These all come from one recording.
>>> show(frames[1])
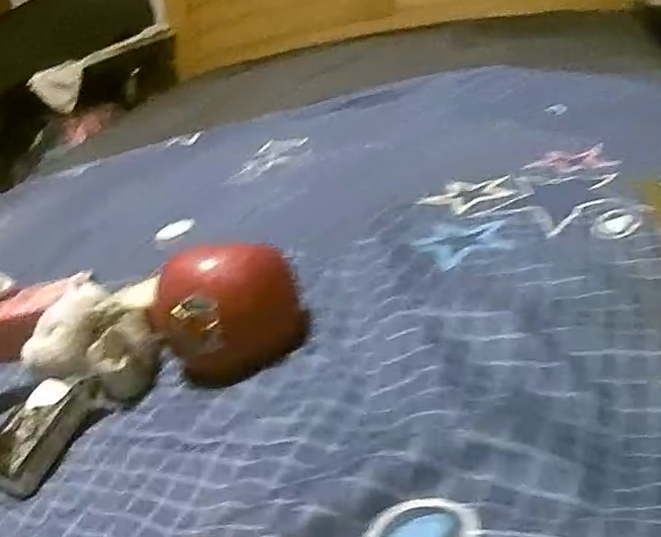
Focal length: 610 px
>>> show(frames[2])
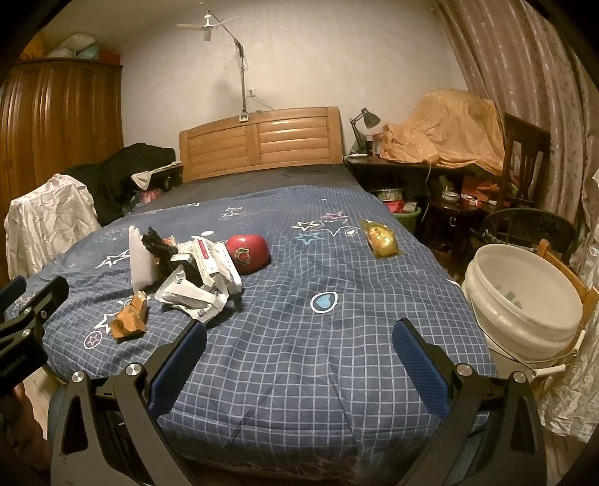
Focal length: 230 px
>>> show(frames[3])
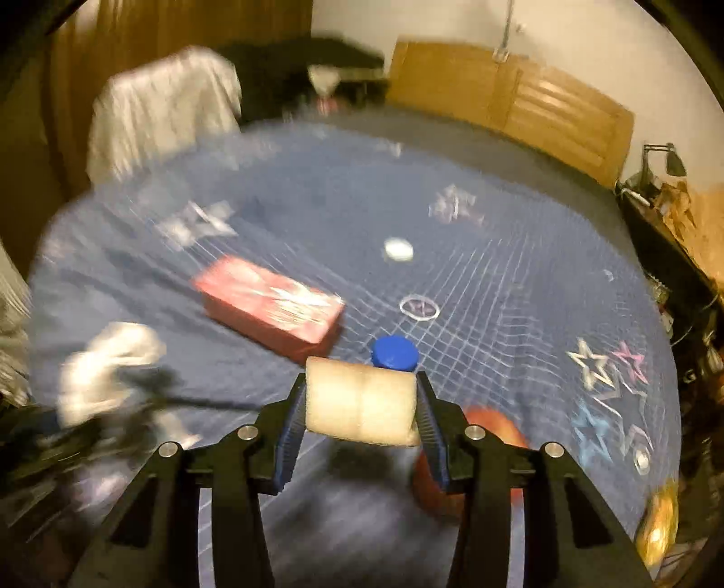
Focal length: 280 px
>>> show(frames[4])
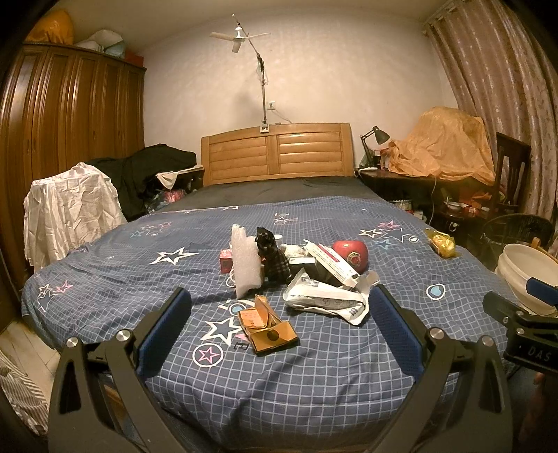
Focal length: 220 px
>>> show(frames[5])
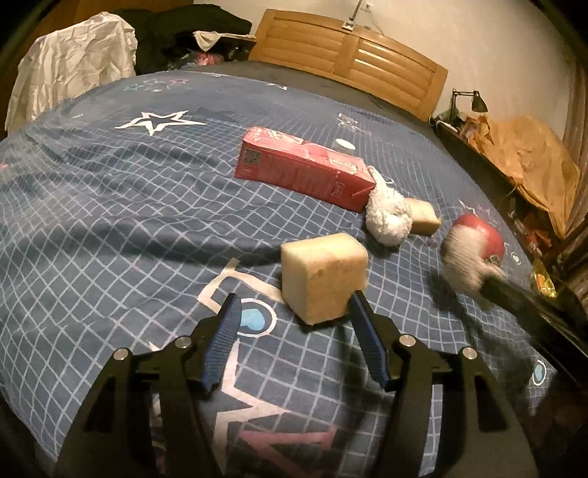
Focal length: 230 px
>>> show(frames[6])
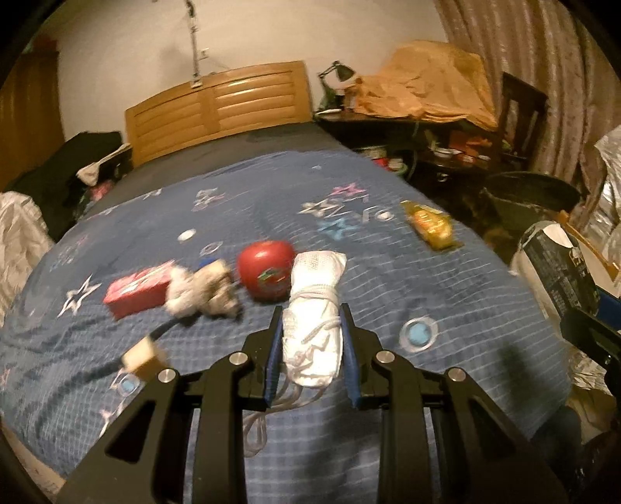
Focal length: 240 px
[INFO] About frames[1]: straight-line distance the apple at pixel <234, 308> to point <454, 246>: 14.1 cm
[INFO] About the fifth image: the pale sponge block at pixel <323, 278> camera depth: 11.4 cm
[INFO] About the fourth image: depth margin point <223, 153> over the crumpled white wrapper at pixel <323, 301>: 171.9 cm
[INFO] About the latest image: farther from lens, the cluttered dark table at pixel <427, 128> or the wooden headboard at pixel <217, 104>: The wooden headboard
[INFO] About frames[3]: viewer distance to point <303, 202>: 42.0 cm
